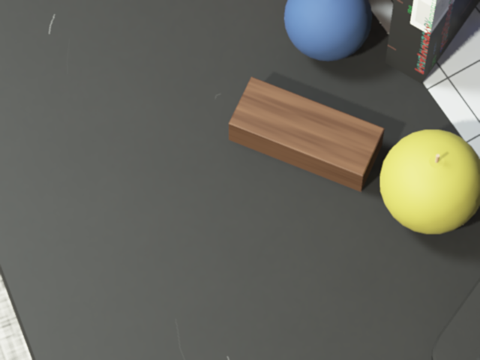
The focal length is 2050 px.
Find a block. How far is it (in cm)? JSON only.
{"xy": [306, 133], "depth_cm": 152.5}
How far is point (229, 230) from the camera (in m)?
1.525
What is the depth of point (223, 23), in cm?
159.7
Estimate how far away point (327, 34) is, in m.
1.531
